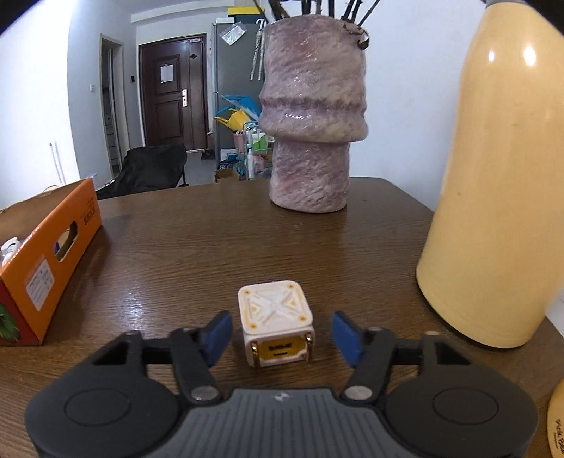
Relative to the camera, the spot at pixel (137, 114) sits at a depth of 333.0 centimeters.
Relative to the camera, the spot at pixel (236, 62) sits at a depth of 210.2 centimeters.
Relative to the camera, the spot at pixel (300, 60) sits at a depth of 21.2 centimeters.
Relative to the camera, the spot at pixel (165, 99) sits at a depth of 343.1 centimeters.
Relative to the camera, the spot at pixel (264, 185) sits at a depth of 40.7 centimeters.
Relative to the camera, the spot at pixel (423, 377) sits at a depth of 5.8 centimeters.
